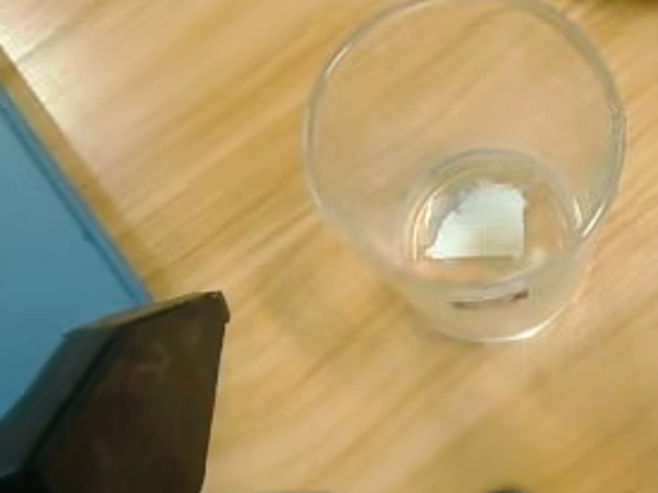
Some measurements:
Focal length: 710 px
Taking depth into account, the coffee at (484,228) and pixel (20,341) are 16.1 centimetres apart.
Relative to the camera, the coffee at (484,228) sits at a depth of 23.3 centimetres.
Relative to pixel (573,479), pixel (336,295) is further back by 4.1 centimetres.
